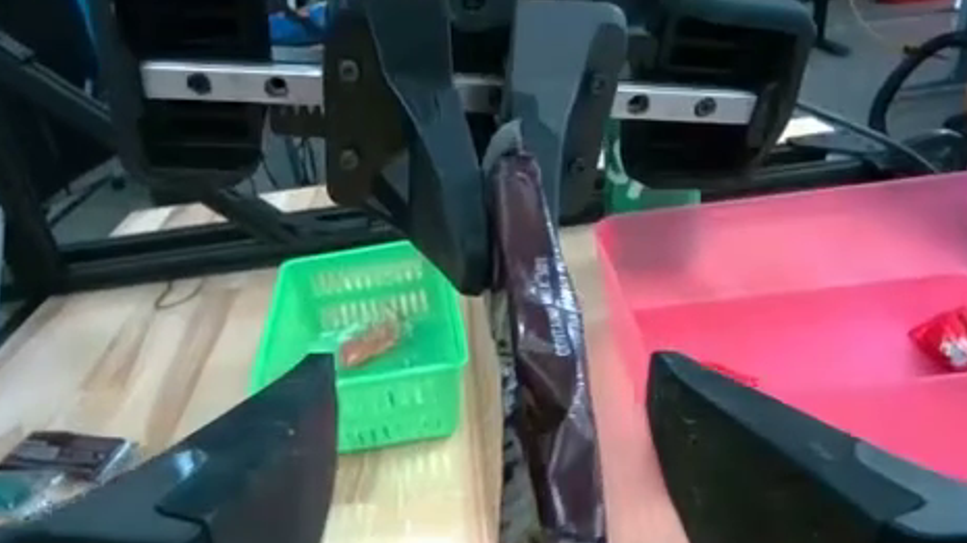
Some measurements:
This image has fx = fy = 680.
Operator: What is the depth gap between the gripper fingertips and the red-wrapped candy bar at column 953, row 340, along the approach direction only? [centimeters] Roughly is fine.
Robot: 22cm.
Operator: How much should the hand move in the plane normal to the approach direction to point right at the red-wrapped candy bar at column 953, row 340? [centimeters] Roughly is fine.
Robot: 25cm right, 10cm down.
